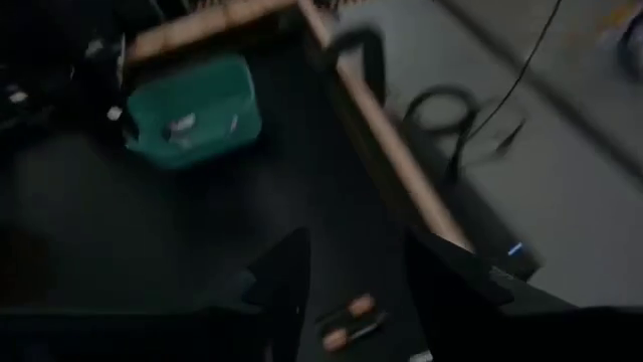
From the camera, how far is the surface at <526, 97>, in cm?
Answer: approximately 143.0 centimetres
The surface at <85, 161> — depth, in cm?
Answer: approximately 43.9 centimetres
Which has the larger depth value, the surface at <436, 30> or the surface at <571, 281>?
Answer: the surface at <436, 30>
What distance separates the surface at <571, 281> from the surface at <606, 226>, in cm?
Answer: approximately 24.7 centimetres
How much is the distance from the surface at <436, 30> to the surface at <85, 161>, in cm?
Answer: approximately 179.8 centimetres
distance camera the surface at <237, 141>
Give it in cm.
Answer: approximately 38.5 centimetres
